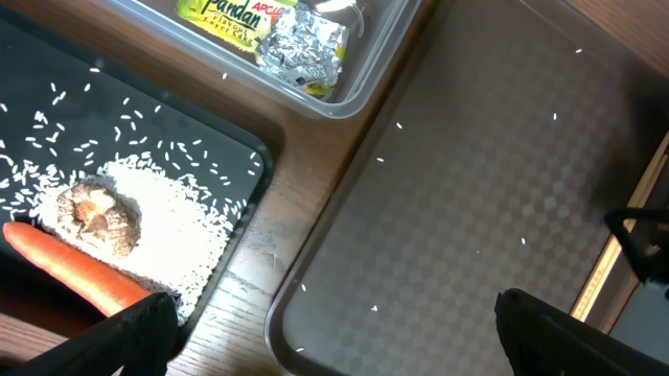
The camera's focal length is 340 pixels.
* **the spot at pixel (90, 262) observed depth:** 26 centimeters
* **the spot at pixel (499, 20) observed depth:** 31 centimeters
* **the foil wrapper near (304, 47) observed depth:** 27 centimeters
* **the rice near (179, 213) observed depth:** 28 centimeters
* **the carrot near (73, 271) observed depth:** 25 centimeters
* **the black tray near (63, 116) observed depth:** 26 centimeters
